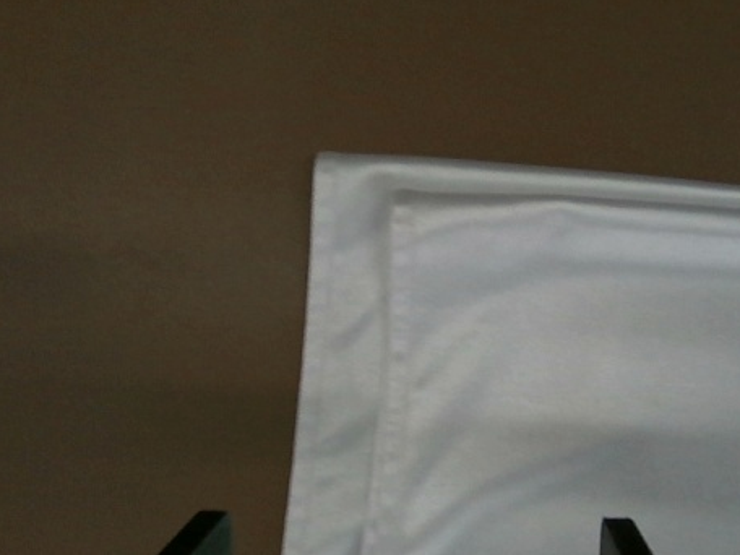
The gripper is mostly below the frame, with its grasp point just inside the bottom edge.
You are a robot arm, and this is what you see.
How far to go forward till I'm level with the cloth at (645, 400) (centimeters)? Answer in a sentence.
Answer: Only counting the approach direction, the cloth at (645, 400) is forward of the fingertip plane by 14.7 cm.
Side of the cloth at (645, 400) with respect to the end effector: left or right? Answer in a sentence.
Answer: With respect to the fingers, the cloth at (645, 400) is located on the right.
